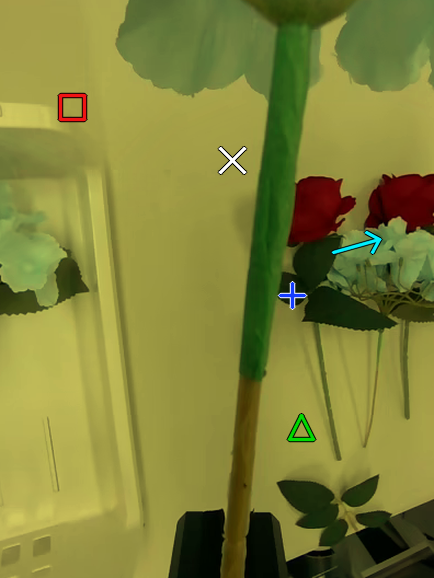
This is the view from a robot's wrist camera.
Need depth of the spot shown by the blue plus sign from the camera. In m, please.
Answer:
0.47
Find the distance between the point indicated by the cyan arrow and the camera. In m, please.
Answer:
0.44
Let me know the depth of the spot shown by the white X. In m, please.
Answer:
0.45
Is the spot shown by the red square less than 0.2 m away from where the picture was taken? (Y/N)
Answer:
N
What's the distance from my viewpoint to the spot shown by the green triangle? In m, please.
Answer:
0.50
